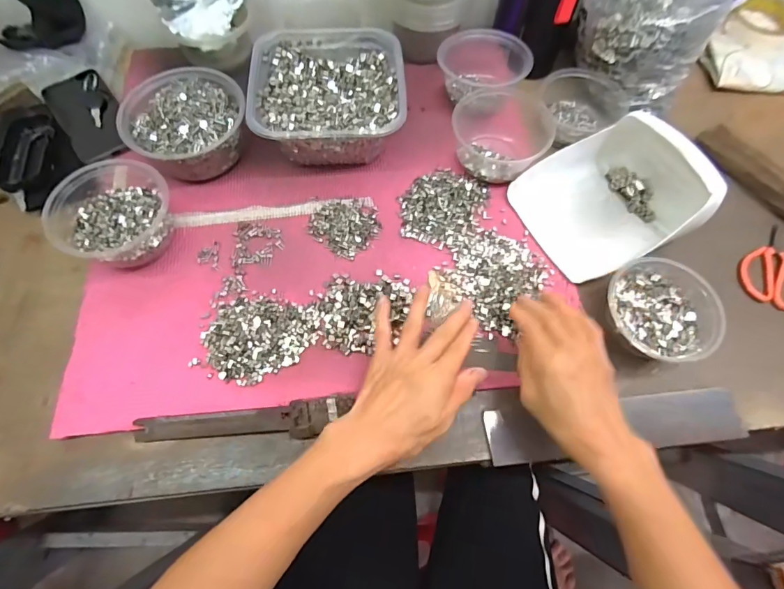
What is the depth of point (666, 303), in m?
0.385
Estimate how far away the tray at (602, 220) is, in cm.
45.1
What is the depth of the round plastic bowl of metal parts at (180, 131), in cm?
48.2
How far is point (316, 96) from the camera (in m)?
0.466
